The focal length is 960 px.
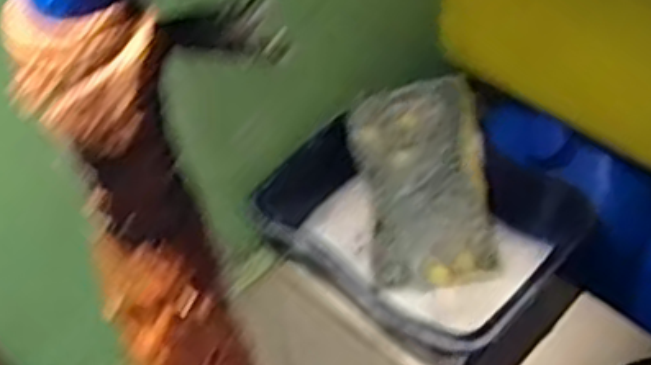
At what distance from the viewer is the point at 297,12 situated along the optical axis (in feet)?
2.75

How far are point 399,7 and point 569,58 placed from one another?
0.667ft

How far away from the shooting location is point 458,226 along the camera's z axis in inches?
27.47

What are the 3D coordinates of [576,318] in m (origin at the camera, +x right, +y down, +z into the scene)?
(0.177, 0.095, 0.700)

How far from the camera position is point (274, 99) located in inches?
34.13

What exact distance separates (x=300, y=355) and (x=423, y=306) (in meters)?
0.23

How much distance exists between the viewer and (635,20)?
23.68 inches

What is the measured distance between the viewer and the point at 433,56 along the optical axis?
0.83m

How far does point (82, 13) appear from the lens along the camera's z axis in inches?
7.36

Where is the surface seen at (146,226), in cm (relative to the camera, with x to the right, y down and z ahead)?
(-4.3, 1.1, 23.4)

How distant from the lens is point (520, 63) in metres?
0.68

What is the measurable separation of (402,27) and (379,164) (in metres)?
0.16

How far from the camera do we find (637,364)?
2.207 feet

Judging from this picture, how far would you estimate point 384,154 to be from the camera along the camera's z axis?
721 mm

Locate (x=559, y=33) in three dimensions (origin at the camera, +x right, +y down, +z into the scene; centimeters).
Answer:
(15.6, -10.0, 64.3)

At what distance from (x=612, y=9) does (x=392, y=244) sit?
0.23 meters

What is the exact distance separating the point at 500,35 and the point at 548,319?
8.19 inches
